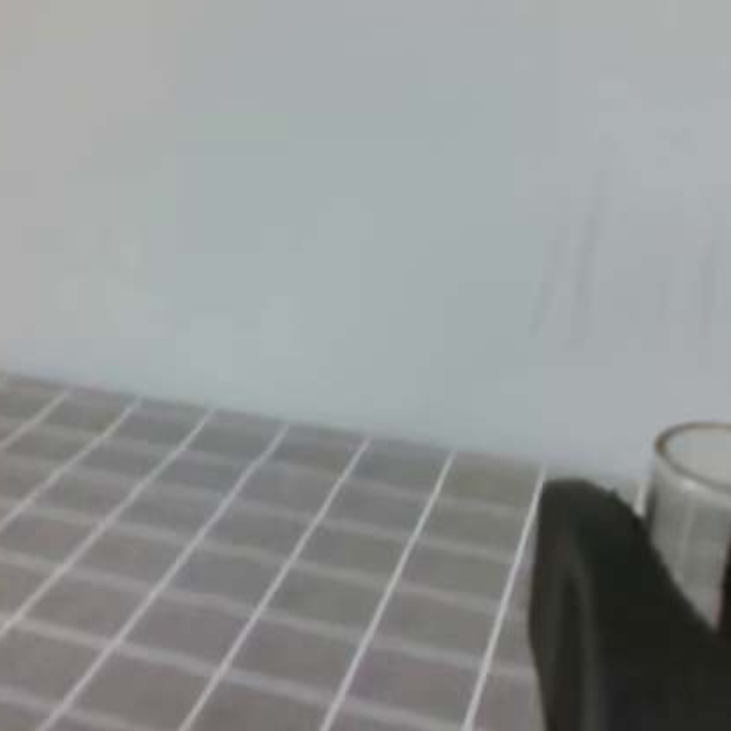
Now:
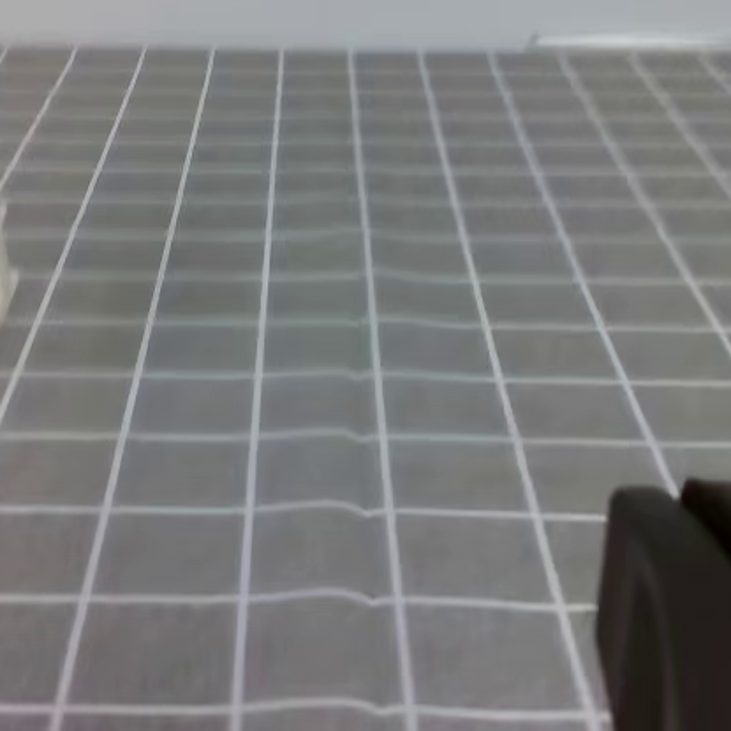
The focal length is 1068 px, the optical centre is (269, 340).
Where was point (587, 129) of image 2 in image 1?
out of view
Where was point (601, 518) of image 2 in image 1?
out of view
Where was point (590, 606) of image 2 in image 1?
out of view
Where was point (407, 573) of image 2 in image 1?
out of view
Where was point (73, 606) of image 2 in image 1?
out of view
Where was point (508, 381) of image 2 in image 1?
out of view
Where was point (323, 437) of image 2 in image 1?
out of view
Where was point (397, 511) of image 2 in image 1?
out of view
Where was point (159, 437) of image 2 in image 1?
out of view
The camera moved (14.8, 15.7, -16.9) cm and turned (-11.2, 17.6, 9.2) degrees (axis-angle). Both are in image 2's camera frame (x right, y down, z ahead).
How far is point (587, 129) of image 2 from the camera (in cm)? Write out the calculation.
In image 1: out of view, so can't triangulate
Estimated depth ≈ 62.5 cm
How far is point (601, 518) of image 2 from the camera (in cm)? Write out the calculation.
In image 1: out of view, so can't triangulate
Estimated depth ≈ 34.8 cm
